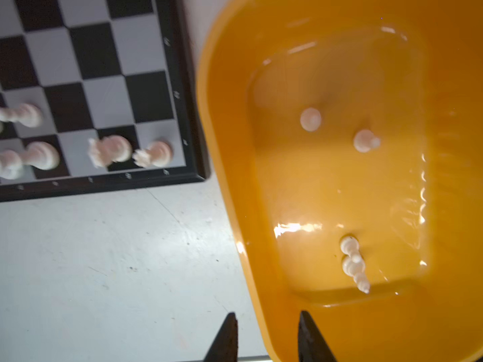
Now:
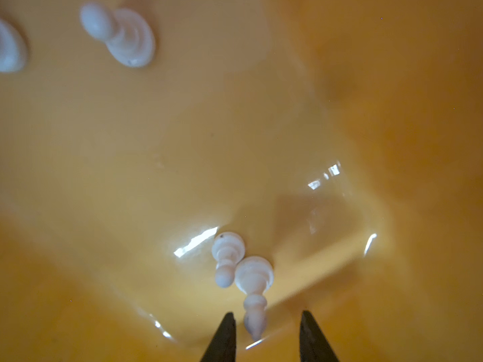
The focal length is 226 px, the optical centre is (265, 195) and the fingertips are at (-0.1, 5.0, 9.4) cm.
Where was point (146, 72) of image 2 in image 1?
[358, 152]
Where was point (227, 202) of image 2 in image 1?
[359, 221]
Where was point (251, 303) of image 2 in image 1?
[361, 276]
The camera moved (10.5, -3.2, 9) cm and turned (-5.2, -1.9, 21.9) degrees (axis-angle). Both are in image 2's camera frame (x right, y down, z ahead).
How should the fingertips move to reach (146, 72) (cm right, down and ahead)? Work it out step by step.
Same point in image 1: (358, 152)
Lens distortion: small
Corrected for the turn = (358, 152) rotated by (5.2, 1.9, -21.9) degrees = (342, 95)
Parallax in x = 342 - 146 = 196 px
Pixels from centre = 342 - 265 = 77 px
Depth = (focal length * move right - pixels from centre * move ahead) / parallax = (226 * 10.5 - 77 * 9) / 196 = (2373 - 693) / 196 = 1680 / 196 = 8.6 cm
Right of the camera ~ -4.5 cm
Down from the camera ~ -4.4 cm
From the fingertips = (right, down, depth) - fingertips = (-4.5, -4.4, 8.6) - (-0.1, 5.0, 9.4) = (-4.4, -9.4, -0.8) cm
If I closed now, would that point be between the fingertips? no
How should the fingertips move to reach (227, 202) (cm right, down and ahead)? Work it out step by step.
Same point in image 1: (359, 221)
Lens distortion: small
Corrected for the turn = (359, 221) rotated by (5.2, 1.9, -21.9) degrees = (367, 162)
Parallax in x = 367 - 227 = 140 px
Pixels from centre = 367 - 265 = 102 px
Depth = (focal length * move right - pixels from centre * move ahead) / parallax = (226 * 10.5 - 102 * 9) / 140 = (2373 - 918) / 140 = 1455 / 140 = 10.4 cm
Right of the camera = (x - centre x) * depth / focal length = (227 - 265) * 10.4 / 226 = -1.7 cm
Down from the camera = (y - centre y) * depth / focal length = (202 - 195) * 10.4 / 226 = 0.3 cm
From the fingertips = (right, down, depth) - fingertips = (-1.7, 0.3, 10.4) - (-0.1, 5.0, 9.4) = (-1.6, -4.7, 1.0) cm
If I closed now, would that point be between the fingertips? no
